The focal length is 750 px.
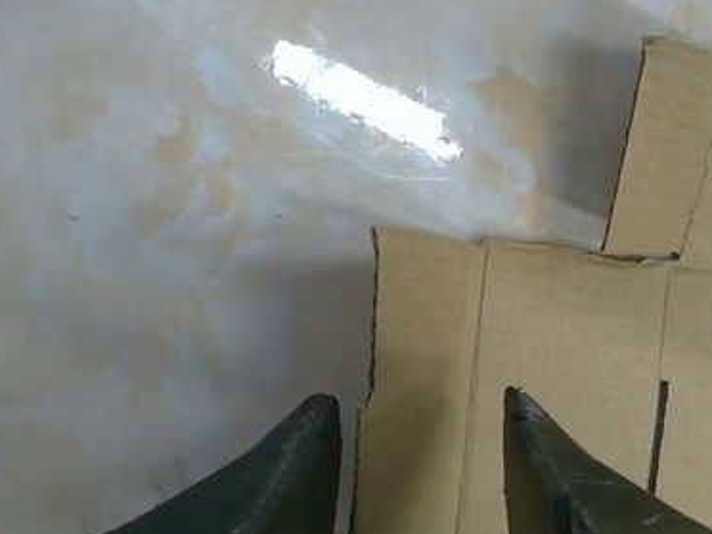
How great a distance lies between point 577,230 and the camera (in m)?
0.176

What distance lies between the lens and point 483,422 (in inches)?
6.71

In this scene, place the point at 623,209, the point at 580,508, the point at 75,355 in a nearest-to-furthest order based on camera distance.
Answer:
1. the point at 580,508
2. the point at 75,355
3. the point at 623,209

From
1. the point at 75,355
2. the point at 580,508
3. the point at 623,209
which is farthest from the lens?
the point at 623,209

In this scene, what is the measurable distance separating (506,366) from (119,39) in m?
0.107

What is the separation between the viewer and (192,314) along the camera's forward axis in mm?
153

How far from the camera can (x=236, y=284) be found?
0.510ft

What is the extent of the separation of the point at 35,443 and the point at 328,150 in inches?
3.22

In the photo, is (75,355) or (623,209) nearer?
(75,355)

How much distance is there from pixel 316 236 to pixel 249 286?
0.017 meters

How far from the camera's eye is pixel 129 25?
15.0 cm

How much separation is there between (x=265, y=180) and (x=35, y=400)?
0.202ft

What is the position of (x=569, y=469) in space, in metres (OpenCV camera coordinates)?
(0.029, 0.027, 0.098)

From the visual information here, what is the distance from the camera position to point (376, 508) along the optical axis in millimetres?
132

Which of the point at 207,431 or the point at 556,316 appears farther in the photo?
the point at 556,316

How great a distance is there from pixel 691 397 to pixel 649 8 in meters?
0.098

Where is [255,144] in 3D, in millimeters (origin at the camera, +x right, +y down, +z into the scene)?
(-20, -25, 156)

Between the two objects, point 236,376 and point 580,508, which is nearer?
point 580,508

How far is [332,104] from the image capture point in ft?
0.526

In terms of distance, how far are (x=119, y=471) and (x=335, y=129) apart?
0.271 ft

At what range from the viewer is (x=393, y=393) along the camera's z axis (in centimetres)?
13.7

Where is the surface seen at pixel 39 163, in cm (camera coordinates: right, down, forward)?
(-5.9, -1.9, 14.6)

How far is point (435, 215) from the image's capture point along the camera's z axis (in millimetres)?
166
